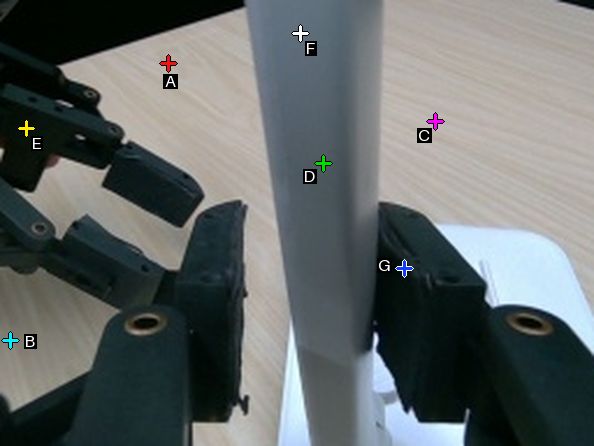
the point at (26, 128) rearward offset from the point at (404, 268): 115 mm
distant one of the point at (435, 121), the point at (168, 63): The point at (168, 63)
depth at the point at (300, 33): 51 mm
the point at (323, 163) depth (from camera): 61 mm
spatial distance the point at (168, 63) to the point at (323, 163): 397 mm
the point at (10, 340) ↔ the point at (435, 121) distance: 282 mm
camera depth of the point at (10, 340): 218 mm
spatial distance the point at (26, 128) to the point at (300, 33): 179 mm
